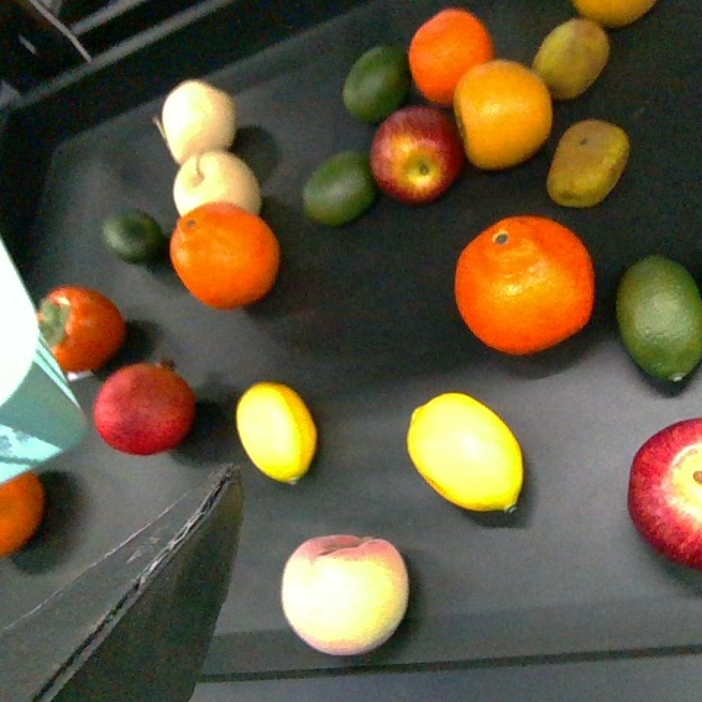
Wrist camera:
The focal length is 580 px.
In a copy of this image mirrored top-to-bottom, is the smaller yellow oval fruit at x=277, y=430 to the right or left of the red apple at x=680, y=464? Answer: left
If the red apple and the smaller yellow oval fruit at x=277, y=430 traded places, would the red apple then be on the right or left of the smaller yellow oval fruit at x=277, y=430 in the photo? Answer: left
If the camera pans left, does the lemon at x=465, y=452 leave the frame earlier or later than whatever is at the centre right now? Answer: earlier
To slide the lemon to the nearest side edge of the photo, which way should it move, right or left? Answer: right
